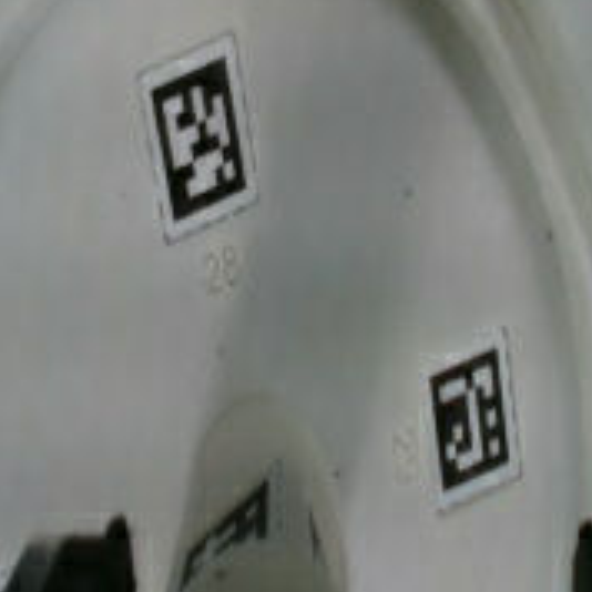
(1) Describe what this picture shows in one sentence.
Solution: A close view of a pale, round-edged surface with two square black-and-white fiducial markers stuck on it and a pale rounded post carrying another patterned marking near the bottom.
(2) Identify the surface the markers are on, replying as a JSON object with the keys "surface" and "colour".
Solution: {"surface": "smooth surface with a curved raised rim", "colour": "off-white or pale grey"}
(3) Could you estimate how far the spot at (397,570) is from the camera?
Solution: 6.2 inches
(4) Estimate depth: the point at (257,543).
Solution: 3.8 inches
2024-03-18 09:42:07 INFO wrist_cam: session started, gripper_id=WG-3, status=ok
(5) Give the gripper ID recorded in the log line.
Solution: WG-3
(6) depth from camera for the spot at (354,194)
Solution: 5.7 inches
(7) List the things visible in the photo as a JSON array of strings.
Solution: ["square black-and-white marker with 28 written below it", "second square black-and-white marker", "pale rounded post with black-and-white markings", "large pale round surface with a raised rim", "dark gripper tips at the bottom edge"]
